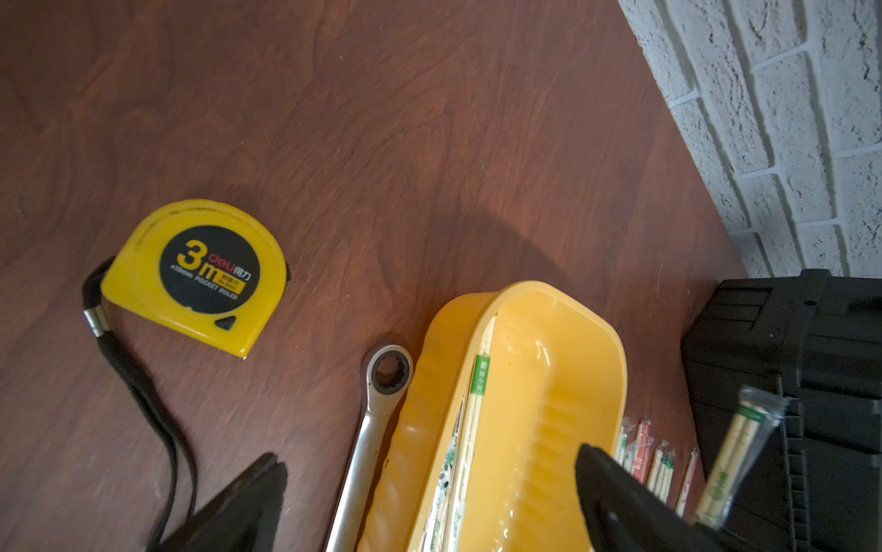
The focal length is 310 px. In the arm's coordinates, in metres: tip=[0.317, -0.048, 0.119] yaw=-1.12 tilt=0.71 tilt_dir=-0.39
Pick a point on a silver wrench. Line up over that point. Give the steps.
Silver wrench: pixel (377, 421)
Spot straight below the gripper: (339, 367)
Offset right in the image ≈ 0.021 m
Offset up in the image ≈ -0.034 m
Image right, in the arm's axes = (cos(yaw), sin(yaw)) = (cos(-1.12), sin(-1.12)) = (0.436, -0.900)
Image up, in the arm's axes = (-sin(yaw), cos(yaw)) = (0.900, 0.436)
Move = offset right × image right + offset up × image up = 0.021 × (0.436, -0.900) + (-0.034) × (0.900, 0.436) = (-0.021, -0.034) m
Goal = tip + move = (0.317, -0.048) + (-0.021, -0.034) = (0.296, -0.082) m
Length of the move = √((-0.021)² + (-0.034)²) = 0.040 m
Lined up to begin with (within 0.02 m)? 0.040 ≥ 0.02, so no
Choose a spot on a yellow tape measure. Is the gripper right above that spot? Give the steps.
Yellow tape measure: pixel (190, 278)
Spot straight below the gripper: (339, 367)
Offset right in the image ≈ -0.067 m
Offset up in the image ≈ 0.050 m
Image right, in the arm's axes = (cos(yaw), sin(yaw)) = (cos(-1.12), sin(-1.12)) = (0.436, -0.900)
Image up, in the arm's axes = (-sin(yaw), cos(yaw)) = (0.900, 0.436)
Move = offset right × image right + offset up × image up = -0.067 × (0.436, -0.900) + 0.050 × (0.900, 0.436) = (0.016, 0.082) m
Goal = tip + move = (0.317, -0.048) + (0.016, 0.082) = (0.333, 0.034) m
Length of the move = √(0.016² + 0.082²) = 0.084 m
Lined up (within 0.02 m)? 0.084 ≥ 0.02, so no
